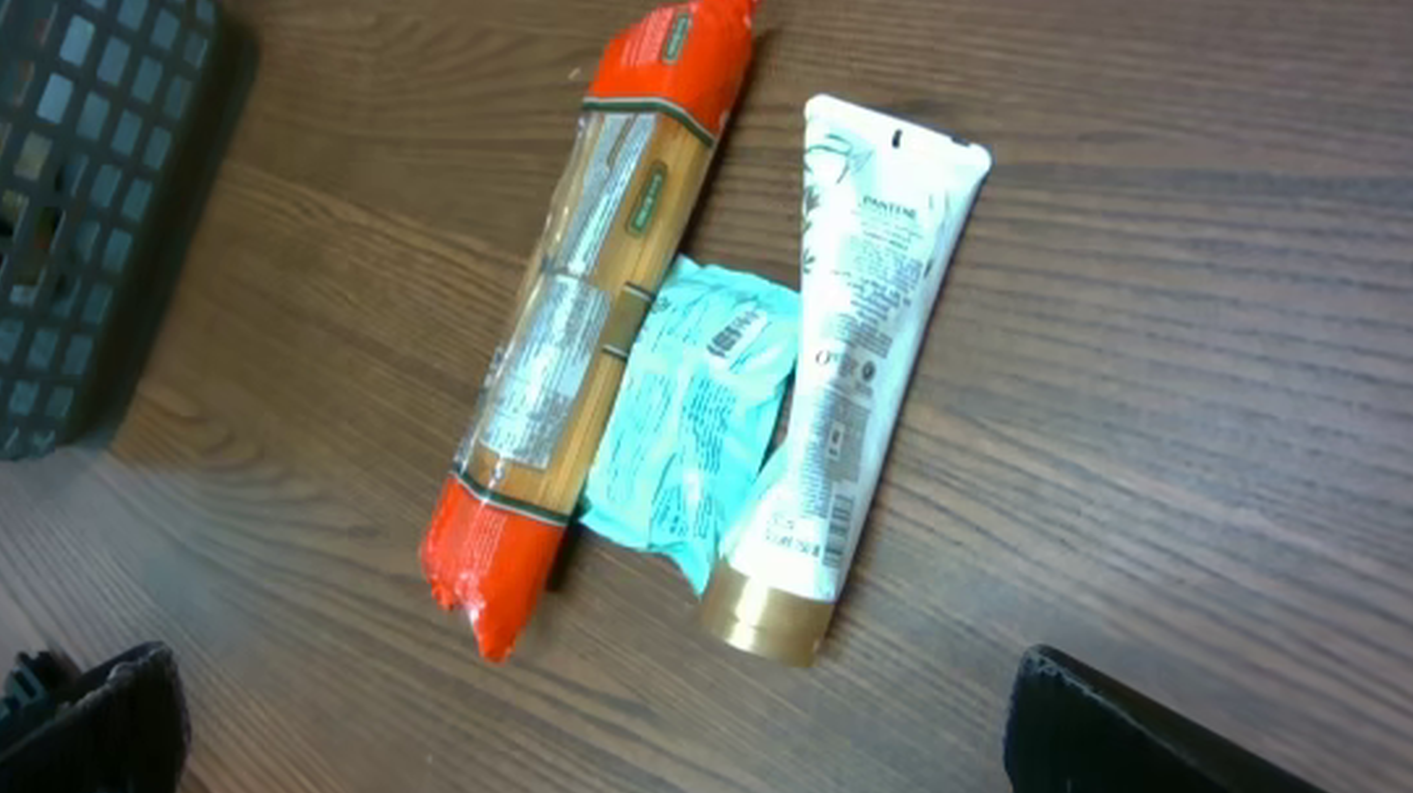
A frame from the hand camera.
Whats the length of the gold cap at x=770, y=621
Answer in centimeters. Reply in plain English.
The longest measurement of the gold cap at x=770, y=621 is around 4.3 cm.
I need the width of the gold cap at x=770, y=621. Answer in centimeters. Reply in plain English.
Edge to edge, the gold cap at x=770, y=621 spans 2.4 cm.
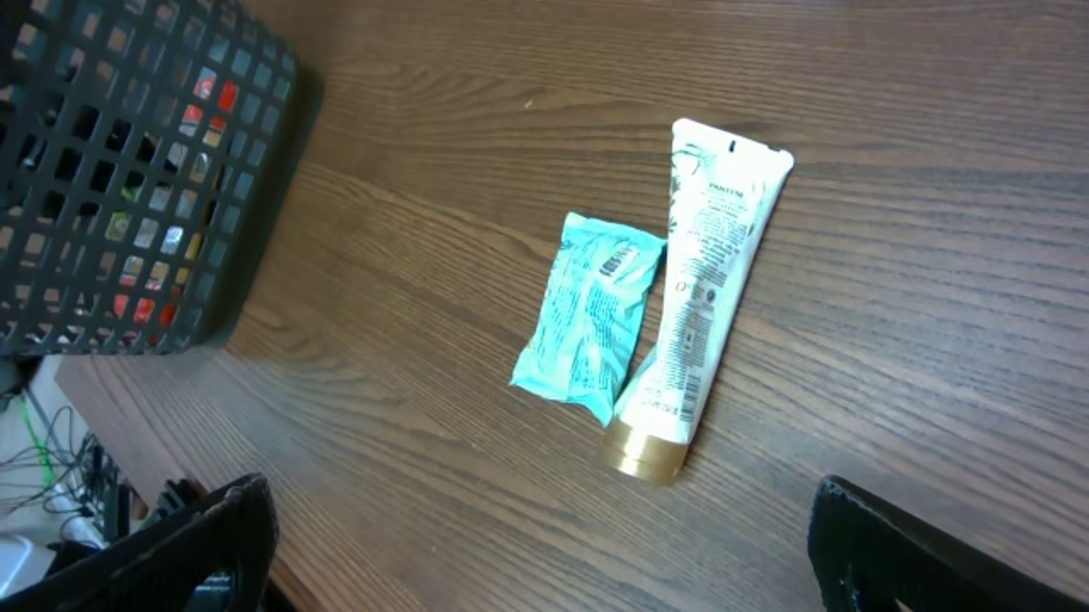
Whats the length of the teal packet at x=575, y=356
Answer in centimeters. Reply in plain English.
The longest measurement of the teal packet at x=575, y=356 is around 12.1 cm.
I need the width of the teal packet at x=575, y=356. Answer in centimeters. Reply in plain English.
Edge to edge, the teal packet at x=575, y=356 spans 6.3 cm.
